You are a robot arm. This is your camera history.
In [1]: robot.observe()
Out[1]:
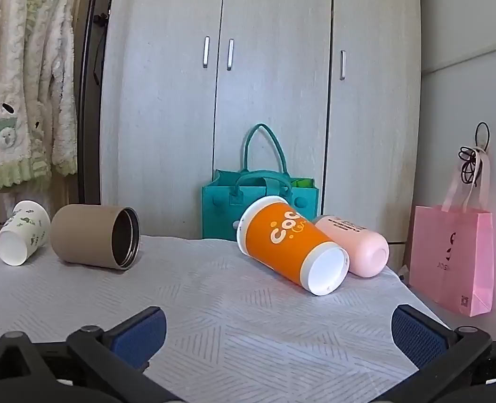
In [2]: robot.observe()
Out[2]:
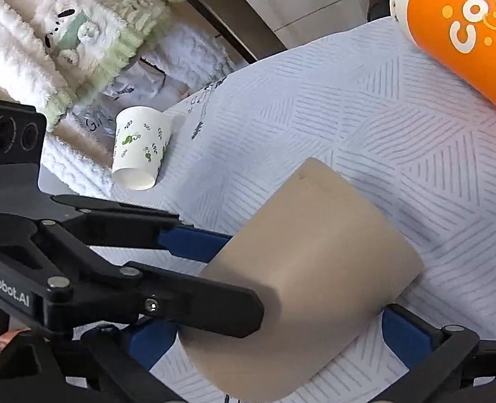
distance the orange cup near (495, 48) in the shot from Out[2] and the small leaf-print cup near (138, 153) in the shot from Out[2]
34cm

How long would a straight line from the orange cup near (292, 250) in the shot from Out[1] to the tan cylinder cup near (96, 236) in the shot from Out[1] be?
23cm

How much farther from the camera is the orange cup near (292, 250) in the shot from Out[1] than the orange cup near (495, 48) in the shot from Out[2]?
24cm

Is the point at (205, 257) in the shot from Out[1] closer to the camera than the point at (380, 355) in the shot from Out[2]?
no

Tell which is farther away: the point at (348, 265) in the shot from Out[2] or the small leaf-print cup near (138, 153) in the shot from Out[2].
the small leaf-print cup near (138, 153) in the shot from Out[2]

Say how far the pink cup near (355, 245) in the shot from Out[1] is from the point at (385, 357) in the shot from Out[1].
18cm

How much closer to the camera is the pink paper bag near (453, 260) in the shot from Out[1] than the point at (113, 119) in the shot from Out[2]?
61cm

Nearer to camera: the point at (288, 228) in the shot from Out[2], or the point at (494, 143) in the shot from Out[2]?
the point at (288, 228) in the shot from Out[2]

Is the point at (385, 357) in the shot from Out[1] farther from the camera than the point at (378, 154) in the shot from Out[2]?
yes

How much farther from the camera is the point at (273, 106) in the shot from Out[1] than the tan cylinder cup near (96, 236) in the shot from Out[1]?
66cm

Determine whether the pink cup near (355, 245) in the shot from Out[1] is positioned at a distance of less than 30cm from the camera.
no

